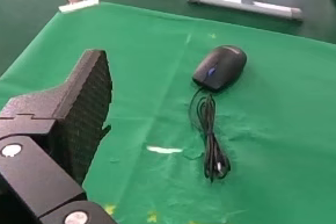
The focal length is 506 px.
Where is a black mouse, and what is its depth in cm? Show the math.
Pixel: (220, 66)
Edge pixels: (204, 56), (237, 79)
Size in the image = sqrt((237 - 204)**2 + (79 - 56)**2) = 40 px
Real size ~ 6.2 cm
Distance = focal length * real size / size in the image = 506 * 6.2 / 40 = 78.4 cm
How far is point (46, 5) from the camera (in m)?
2.008
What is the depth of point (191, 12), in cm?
205.6
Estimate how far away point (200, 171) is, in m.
0.631
